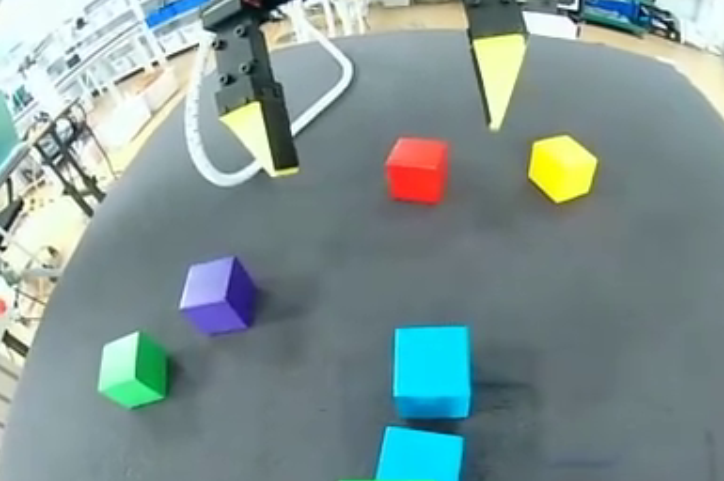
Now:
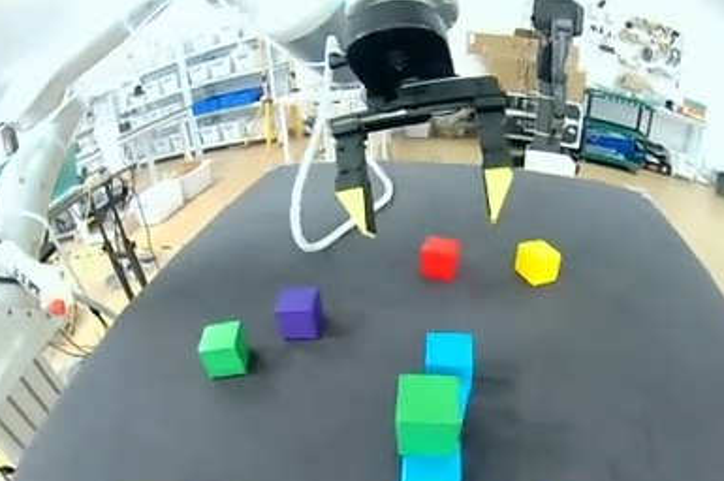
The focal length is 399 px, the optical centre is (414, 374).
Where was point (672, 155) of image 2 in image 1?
[681, 22]
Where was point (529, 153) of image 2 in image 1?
[525, 14]
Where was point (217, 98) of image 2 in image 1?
[171, 5]
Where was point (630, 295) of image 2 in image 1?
[689, 218]
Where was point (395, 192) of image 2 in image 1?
[356, 74]
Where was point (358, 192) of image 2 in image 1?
[253, 110]
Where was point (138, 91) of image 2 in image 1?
[80, 23]
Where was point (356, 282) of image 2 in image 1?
[301, 221]
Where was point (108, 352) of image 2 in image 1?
[36, 374]
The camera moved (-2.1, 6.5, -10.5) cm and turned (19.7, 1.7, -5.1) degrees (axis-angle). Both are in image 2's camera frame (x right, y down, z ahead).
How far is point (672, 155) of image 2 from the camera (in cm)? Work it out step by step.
Same point in image 1: (681, 22)
Lens distortion: too large to triangulate
Depth by eye ≈ 332.0 cm
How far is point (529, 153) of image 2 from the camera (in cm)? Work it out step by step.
Same point in image 1: (525, 14)
Lens distortion: too large to triangulate
Depth by eye ≈ 216.2 cm
